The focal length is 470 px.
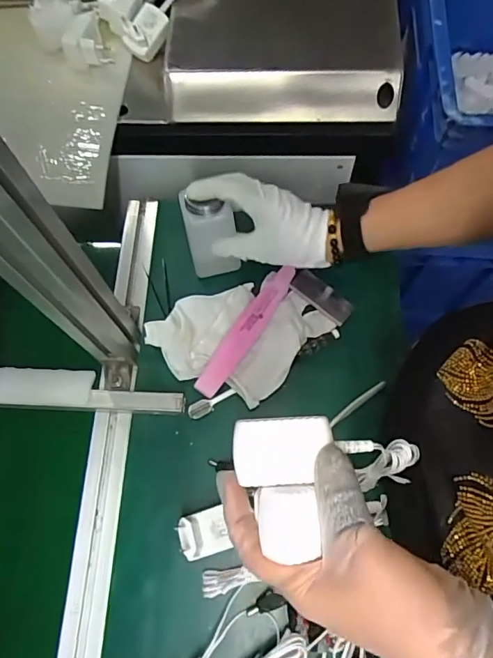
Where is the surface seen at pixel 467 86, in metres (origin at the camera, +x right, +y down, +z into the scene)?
(0.384, -0.420, 0.812)

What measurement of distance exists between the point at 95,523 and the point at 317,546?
0.300 m

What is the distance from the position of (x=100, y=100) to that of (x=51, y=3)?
0.161 m

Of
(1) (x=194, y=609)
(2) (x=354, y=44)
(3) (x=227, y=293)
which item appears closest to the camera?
(1) (x=194, y=609)

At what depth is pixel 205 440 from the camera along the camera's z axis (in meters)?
0.494

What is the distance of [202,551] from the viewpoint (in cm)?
42.8

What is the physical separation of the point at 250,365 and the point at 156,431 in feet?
0.403

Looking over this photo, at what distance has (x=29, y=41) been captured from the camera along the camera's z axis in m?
0.625

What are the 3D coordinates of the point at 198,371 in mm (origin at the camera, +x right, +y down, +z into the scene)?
(-53, 46, 513)

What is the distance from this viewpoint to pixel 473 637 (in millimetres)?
217

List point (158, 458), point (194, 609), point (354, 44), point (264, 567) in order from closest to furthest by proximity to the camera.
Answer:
point (264, 567)
point (194, 609)
point (158, 458)
point (354, 44)

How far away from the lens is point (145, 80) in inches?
24.84

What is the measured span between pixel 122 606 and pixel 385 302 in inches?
16.23

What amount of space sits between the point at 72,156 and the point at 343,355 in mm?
403

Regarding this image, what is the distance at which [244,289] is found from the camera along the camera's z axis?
0.538m

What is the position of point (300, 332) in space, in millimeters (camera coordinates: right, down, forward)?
(61, 4, 527)

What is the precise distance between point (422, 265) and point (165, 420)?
330mm

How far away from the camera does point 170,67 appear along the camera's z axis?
57.9cm

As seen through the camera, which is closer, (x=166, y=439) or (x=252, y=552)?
(x=252, y=552)

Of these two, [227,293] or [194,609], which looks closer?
[194,609]

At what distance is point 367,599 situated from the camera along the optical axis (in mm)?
225

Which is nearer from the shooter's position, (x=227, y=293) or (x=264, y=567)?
(x=264, y=567)

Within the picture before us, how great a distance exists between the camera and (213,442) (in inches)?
19.41
